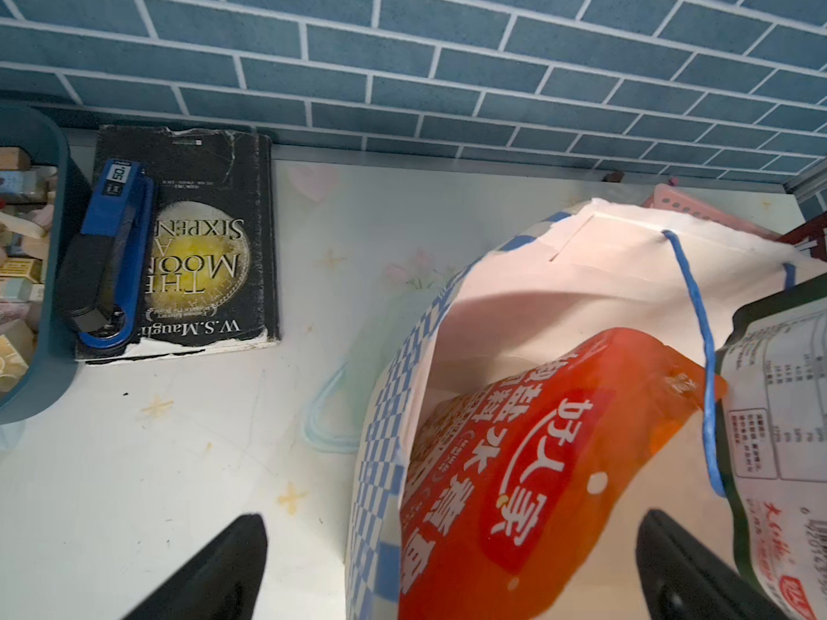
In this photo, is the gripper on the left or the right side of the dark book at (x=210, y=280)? Right
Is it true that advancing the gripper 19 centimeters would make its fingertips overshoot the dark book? No
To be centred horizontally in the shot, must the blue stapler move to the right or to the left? Right
